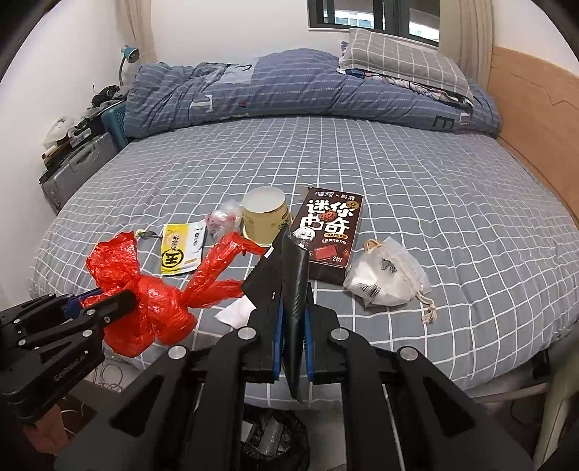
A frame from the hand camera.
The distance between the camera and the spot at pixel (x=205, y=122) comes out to 91 centimetres.
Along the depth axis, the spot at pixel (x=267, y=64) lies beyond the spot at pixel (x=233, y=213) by 42 centimetres.
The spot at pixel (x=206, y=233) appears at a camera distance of 38 centimetres.
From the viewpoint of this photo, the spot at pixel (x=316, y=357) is 7 centimetres away.
